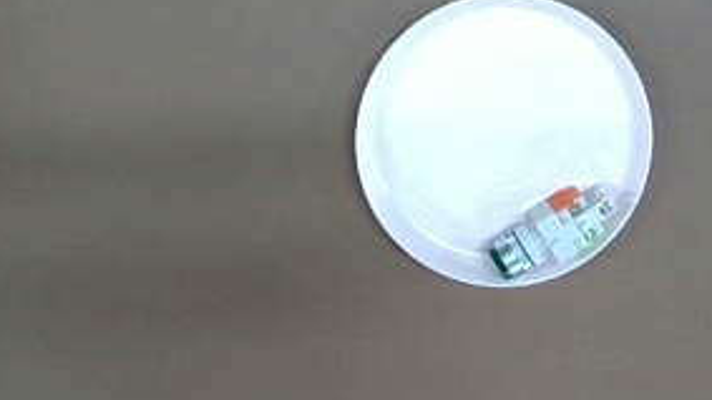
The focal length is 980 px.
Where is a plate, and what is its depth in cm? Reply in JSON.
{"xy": [504, 101], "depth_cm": 61.5}
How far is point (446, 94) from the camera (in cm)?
61.3
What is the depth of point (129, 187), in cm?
62.0
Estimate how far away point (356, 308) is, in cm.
63.1
